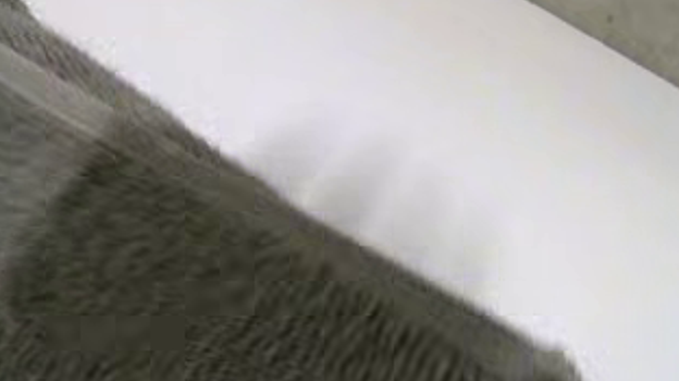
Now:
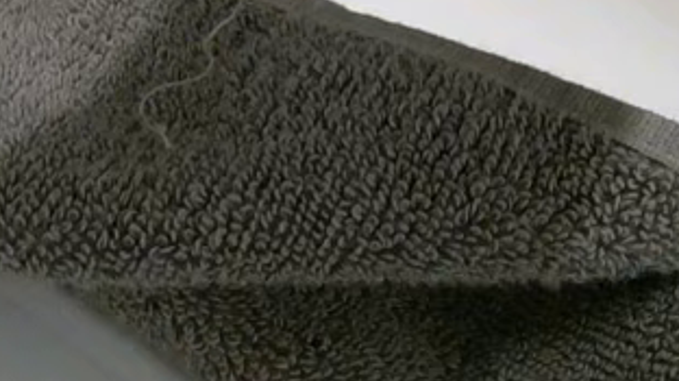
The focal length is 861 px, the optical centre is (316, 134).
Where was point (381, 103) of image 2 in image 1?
[222, 277]
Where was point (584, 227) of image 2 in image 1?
out of view
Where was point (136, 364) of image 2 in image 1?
out of view
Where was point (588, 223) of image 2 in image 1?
out of view
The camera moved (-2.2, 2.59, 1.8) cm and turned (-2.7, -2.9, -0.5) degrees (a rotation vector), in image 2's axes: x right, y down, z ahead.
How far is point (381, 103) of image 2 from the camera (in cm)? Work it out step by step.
In image 1: (222, 277)
Lens distortion: small
Corrected for the turn = (222, 277) rotated by (2.7, 2.9, 0.5) degrees = (265, 234)
Disparity in y = 234 - 103 = 131 px
Pixels from centre = 234 - 134 = 100 px
Depth = (focal length · move down - pixels from centre · move ahead) / disparity = (861 · 2.59 - 100 · 1.8) / 131 = (2229.99 - 180) / 131 = 2049.99 / 131 = 15.6 cm
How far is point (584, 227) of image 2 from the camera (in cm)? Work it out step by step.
In image 1: out of view, so can't triangulate
Depth ≈ 14.6 cm
